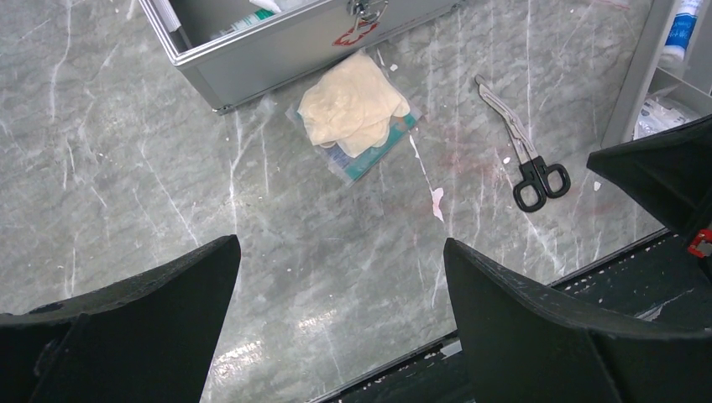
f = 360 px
(1) How much do the fingers need to go left or right to get in line with the grey divided tray @ (648,79)?
Solution: Just about 28.5 cm to the right.
(2) How far does the arm still need to advance before the fingertips are even with the grey divided tray @ (648,79)?
Solution: Close to 23.1 cm.
